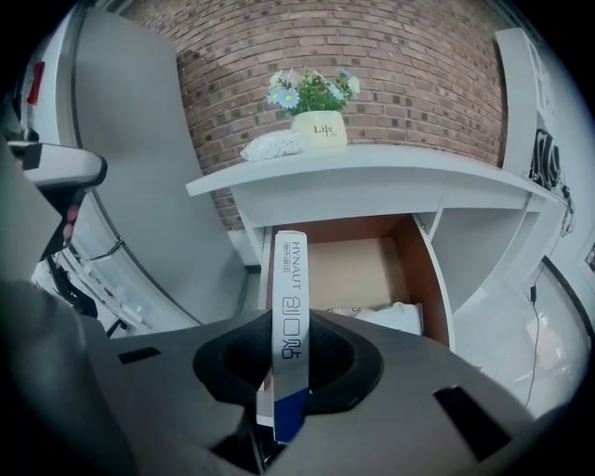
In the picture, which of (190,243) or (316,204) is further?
(190,243)

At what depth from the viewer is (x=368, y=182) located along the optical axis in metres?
0.148

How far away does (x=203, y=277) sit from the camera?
1.773ft

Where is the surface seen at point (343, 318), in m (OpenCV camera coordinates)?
(0.032, 0.054, 0.086)

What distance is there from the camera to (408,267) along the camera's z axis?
23.9 cm

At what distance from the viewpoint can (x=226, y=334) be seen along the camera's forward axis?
6.2cm

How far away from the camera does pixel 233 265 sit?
81.7 cm

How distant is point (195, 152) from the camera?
55.8 centimetres

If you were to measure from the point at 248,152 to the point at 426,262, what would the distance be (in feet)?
1.016

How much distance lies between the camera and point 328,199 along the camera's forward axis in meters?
0.164

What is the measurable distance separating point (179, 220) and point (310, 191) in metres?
0.529

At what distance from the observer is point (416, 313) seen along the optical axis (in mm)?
182

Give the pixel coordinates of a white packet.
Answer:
(390, 316)

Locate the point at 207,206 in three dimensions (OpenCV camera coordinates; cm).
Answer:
(-43.6, -15.7, 61.3)

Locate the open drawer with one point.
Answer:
(435, 280)

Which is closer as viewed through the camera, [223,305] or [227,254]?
[223,305]

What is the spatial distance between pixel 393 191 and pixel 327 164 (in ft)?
0.365

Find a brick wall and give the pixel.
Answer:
(417, 74)

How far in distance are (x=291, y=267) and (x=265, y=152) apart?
0.123 meters

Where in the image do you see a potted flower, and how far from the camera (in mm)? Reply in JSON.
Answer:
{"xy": [313, 110], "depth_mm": 209}

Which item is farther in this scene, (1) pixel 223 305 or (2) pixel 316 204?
(1) pixel 223 305
